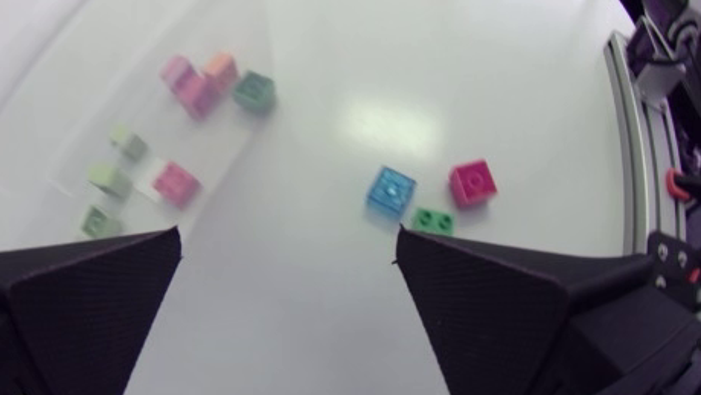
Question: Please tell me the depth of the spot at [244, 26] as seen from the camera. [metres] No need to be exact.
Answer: 0.22 m

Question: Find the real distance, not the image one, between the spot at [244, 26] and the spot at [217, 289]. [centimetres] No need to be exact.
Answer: 21 cm

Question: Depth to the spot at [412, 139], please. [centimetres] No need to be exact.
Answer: 32 cm

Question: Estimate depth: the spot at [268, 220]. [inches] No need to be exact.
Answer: 11 in

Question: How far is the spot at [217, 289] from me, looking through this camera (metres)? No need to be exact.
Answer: 0.27 m

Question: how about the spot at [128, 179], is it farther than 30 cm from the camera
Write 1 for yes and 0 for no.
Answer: 0

